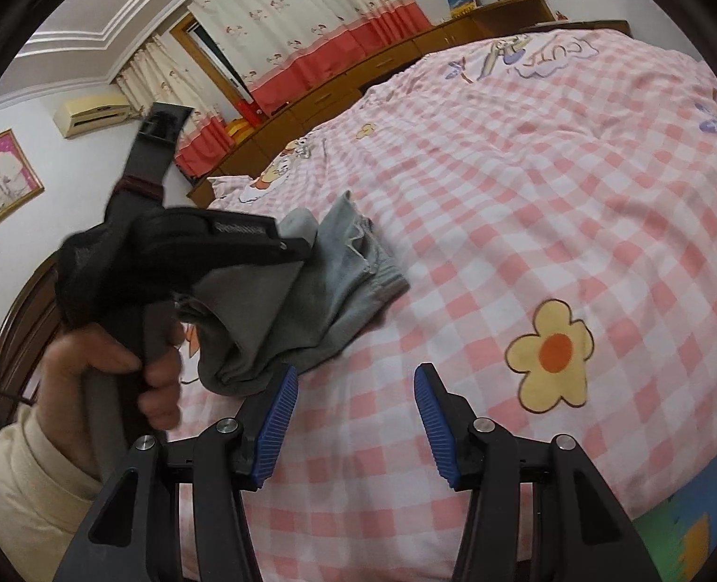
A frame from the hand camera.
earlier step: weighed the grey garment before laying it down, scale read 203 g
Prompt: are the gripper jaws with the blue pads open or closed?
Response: they're open with nothing between them.

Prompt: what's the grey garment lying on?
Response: the pink checked bed cover

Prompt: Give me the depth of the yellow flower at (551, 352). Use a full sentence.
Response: From the viewpoint of this photo, the yellow flower at (551, 352) is 109 mm away.

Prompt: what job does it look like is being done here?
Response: handling or folding clothes

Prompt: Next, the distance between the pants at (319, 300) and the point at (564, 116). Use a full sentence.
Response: The direct distance between the pants at (319, 300) and the point at (564, 116) works out to 329 mm.

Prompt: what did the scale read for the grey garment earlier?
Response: 203 g

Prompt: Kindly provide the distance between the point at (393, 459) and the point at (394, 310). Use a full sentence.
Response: Measured point to point, the point at (393, 459) and the point at (394, 310) are 100 mm apart.

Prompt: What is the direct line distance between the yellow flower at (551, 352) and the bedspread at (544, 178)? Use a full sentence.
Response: distance from the yellow flower at (551, 352) to the bedspread at (544, 178) is roughly 146 mm

